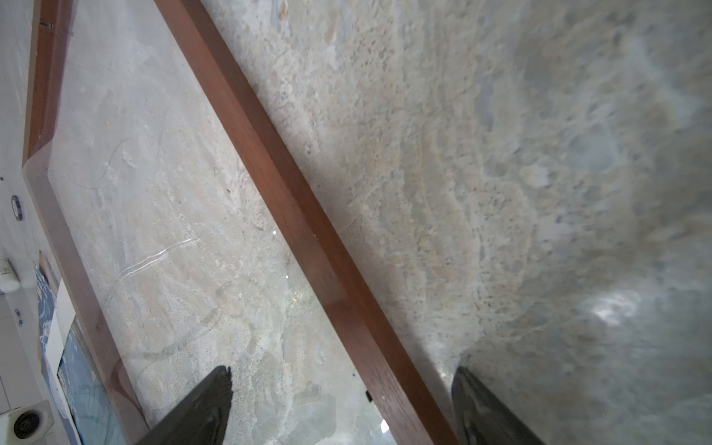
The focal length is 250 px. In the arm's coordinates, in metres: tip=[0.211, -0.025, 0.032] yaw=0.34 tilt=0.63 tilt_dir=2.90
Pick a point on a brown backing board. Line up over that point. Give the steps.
Brown backing board: pixel (404, 401)
Where the gripper would land: (359, 360)
Offset right in the picture ~ 0.020 m
Offset up in the picture ~ -0.009 m
Picture right, in the arm's axes = (cos(yaw), sin(yaw)) = (cos(0.34), sin(0.34)) = (0.943, 0.333)
Picture up, in the arm's axes = (-sin(yaw), cos(yaw)) = (-0.333, 0.943)
Move = offset right * picture right + offset up * picture up = 0.020 * (0.943, 0.333) + (-0.009) * (-0.333, 0.943) = (0.022, -0.002) m
Target = tip + move = (0.211, -0.025) + (0.022, -0.002) = (0.233, -0.027) m
Length of the move = sqrt(0.022**2 + (-0.002)**2) = 0.022 m
Lined up before moving (within 0.02 m)? 0.022 >= 0.02, so no
